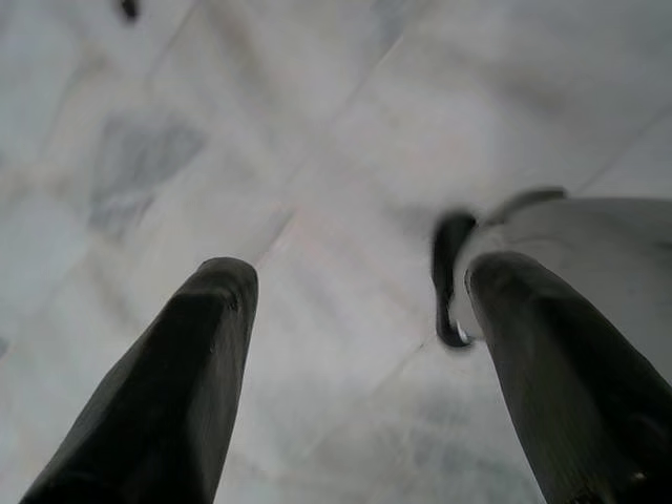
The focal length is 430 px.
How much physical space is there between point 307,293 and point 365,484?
313 millimetres

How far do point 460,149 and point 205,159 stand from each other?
1.201 feet

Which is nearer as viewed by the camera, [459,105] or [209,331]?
[209,331]

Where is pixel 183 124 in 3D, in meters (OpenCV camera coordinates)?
(-0.234, -0.190, 0.630)

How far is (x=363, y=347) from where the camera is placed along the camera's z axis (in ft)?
2.074

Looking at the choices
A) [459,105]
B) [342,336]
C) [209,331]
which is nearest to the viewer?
[209,331]

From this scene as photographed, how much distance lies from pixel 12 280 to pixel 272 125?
56.8 centimetres

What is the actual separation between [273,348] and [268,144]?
305mm

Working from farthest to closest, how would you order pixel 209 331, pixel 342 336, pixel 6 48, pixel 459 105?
1. pixel 6 48
2. pixel 342 336
3. pixel 459 105
4. pixel 209 331

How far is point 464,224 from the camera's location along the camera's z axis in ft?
1.921

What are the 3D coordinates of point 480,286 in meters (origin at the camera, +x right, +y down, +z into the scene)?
(0.032, 0.008, 0.100)

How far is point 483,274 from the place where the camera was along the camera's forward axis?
0.099m

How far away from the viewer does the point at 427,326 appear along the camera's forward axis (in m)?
0.613

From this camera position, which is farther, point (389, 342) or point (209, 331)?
point (389, 342)

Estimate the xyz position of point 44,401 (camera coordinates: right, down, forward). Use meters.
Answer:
(-0.564, 0.283, 0.806)

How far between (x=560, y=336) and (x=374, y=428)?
63.2 centimetres

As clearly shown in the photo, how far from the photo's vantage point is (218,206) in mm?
638

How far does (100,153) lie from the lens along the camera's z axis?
0.670 meters

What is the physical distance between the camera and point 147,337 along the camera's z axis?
67 mm

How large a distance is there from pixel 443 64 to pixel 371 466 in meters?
0.593

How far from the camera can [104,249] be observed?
692mm

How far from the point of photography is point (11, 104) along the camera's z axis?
0.741 meters
